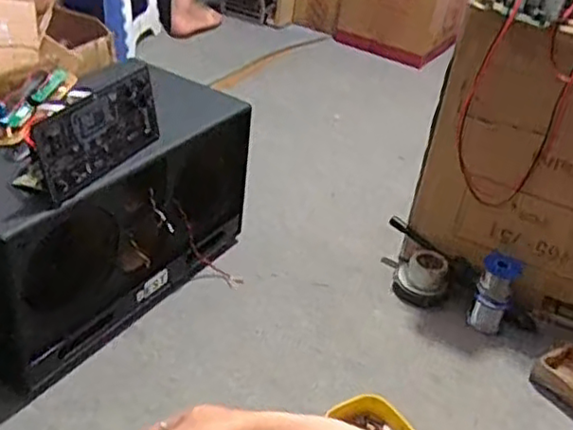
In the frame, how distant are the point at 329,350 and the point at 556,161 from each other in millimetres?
470

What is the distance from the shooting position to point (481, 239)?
3.771 ft

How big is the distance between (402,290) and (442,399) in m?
0.230

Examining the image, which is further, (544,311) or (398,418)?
(544,311)

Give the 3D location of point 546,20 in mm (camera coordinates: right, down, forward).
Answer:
(382, -286, 981)

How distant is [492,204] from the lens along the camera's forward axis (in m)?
1.109

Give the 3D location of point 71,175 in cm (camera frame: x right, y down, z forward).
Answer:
(-27.0, -4.9, 85.4)

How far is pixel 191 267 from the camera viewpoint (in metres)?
1.174

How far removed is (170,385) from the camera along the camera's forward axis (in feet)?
3.313

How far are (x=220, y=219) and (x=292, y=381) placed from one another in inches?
12.45

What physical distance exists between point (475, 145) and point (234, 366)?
21.83 inches

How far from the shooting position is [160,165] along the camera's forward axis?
103.2cm

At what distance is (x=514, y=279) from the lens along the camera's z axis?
115.7cm

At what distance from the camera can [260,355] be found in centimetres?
106.2

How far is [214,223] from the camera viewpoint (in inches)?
46.52

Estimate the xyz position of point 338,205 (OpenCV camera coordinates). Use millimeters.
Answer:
(112, -21, 1440)

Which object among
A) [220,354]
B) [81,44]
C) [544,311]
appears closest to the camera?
[220,354]

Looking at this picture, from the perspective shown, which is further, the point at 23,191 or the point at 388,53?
the point at 388,53

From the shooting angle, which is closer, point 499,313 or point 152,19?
point 499,313

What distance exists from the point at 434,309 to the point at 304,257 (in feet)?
0.901

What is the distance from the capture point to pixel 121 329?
1.071m

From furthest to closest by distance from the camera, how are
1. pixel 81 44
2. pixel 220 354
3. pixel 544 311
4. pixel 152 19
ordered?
1. pixel 152 19
2. pixel 81 44
3. pixel 544 311
4. pixel 220 354

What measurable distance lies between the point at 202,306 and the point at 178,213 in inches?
6.36
